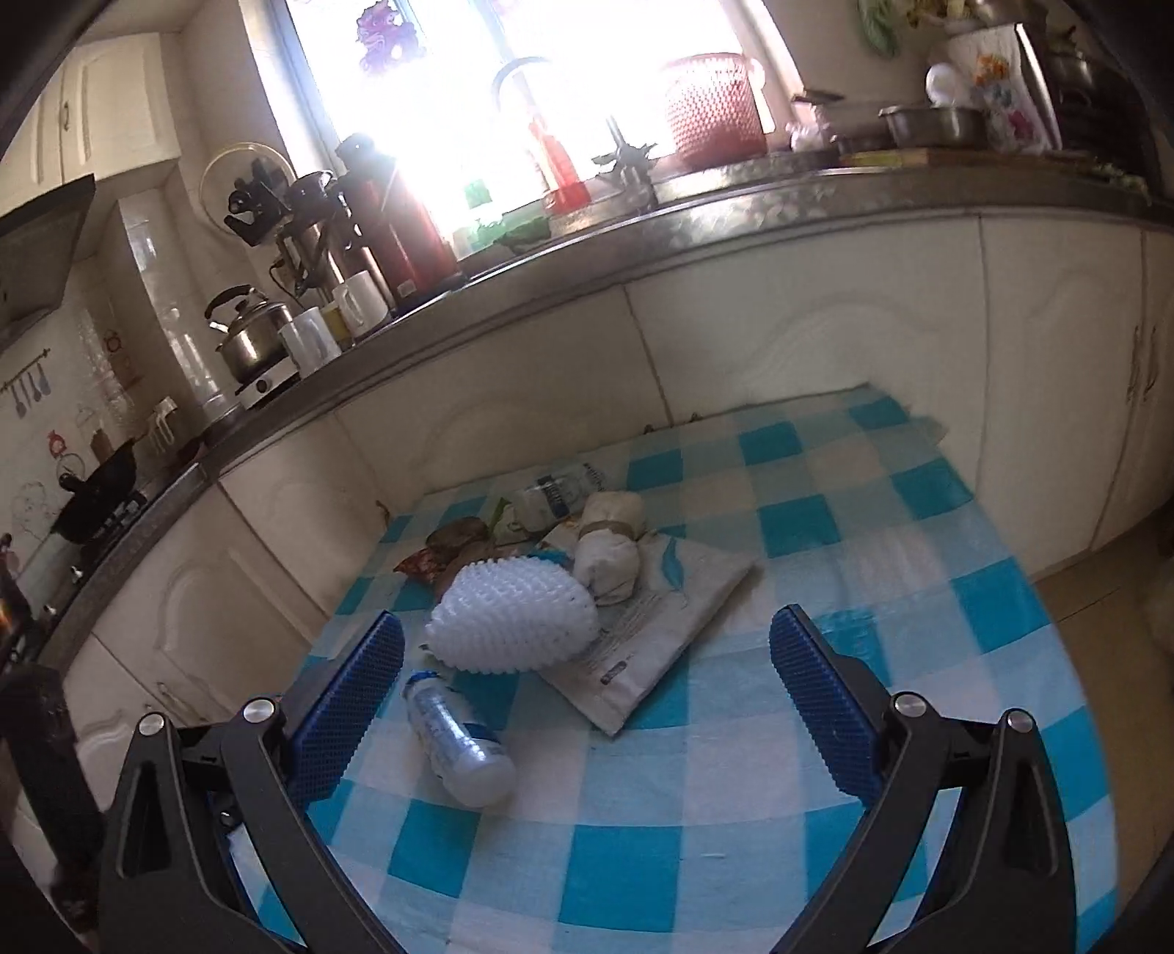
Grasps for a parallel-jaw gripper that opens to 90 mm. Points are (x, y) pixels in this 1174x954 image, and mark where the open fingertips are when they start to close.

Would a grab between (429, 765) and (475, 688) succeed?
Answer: No

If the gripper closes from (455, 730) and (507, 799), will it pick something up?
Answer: No

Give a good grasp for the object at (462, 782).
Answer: [[418, 776], [524, 712]]

